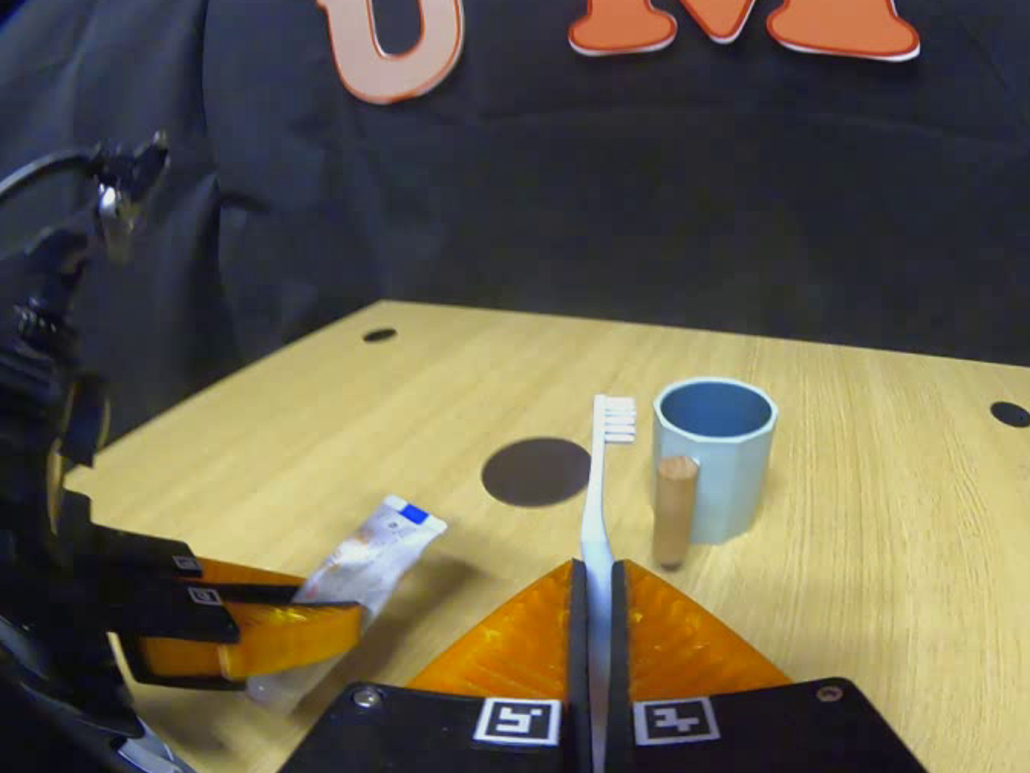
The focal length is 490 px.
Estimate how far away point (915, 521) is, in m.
0.286
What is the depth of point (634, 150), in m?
0.527
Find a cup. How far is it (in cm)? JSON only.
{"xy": [713, 453], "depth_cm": 25.6}
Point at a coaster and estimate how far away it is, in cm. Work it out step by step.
Pixel: (536, 473)
Endpoints: (481, 472), (588, 472)
Size in the image = 588 − 481 = 107 px
True size ≈ 9.0 cm
Distance from the camera = focal length × true size / size in the image = 490 × 9.0 / 107 = 41.2 cm
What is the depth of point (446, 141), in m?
0.601
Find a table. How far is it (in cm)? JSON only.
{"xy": [955, 591], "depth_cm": 21.5}
